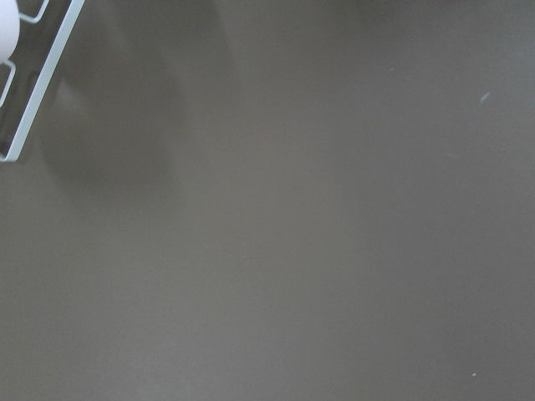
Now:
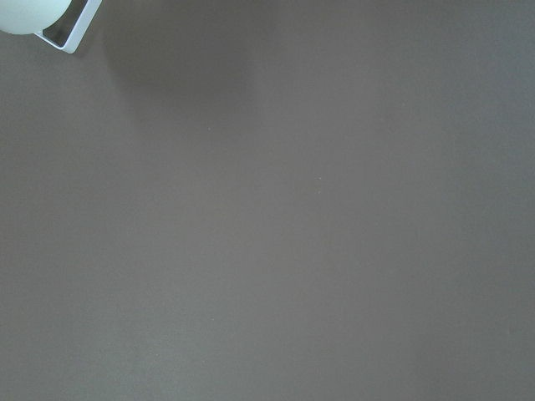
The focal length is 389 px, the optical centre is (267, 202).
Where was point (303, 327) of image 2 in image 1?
[279, 363]
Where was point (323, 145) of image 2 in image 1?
[285, 195]
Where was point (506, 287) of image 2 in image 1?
[465, 317]
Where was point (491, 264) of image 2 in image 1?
[449, 296]
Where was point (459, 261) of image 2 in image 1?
[419, 294]
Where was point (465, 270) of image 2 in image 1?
[425, 303]
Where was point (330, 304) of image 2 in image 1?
[303, 341]
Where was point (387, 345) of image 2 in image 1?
[358, 377]
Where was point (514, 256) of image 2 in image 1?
[470, 287]
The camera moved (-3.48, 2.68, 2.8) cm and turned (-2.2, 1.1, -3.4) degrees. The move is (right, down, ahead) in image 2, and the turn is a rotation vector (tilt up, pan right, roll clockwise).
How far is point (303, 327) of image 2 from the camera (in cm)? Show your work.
Same point in image 1: (279, 363)
Lens distortion: small
With the camera's turn undone = (279, 363) rotated by (2.2, -1.1, 3.4) degrees = (262, 346)
Shift in x = 262 − 303 = -41 px
Pixels from centre = 262 − 267 = -5 px
Depth = (focal length × move right − pixels from centre × move ahead) ÷ shift = (389 × (-3.48) − (-5) × 2.8) ÷ (-41) = (-1353.72 − (-14)) ÷ (-41) = -1339.72 ÷ (-41) = 32.7 cm
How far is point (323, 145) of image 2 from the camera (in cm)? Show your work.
Same point in image 1: (285, 195)
Lens distortion: small
With the camera's turn undone = (285, 195) rotated by (2.2, -1.1, 3.4) degrees = (278, 181)
Shift in x = 278 − 323 = -45 px
Pixels from centre = 278 − 267 = 11 px
Depth = (focal length × move right − pixels from centre × move ahead) ÷ shift = (389 × (-3.48) − 11 × 2.8) ÷ (-45) = (-1353.72 − 30.8) ÷ (-45) = -1384.52 ÷ (-45) = 30.8 cm
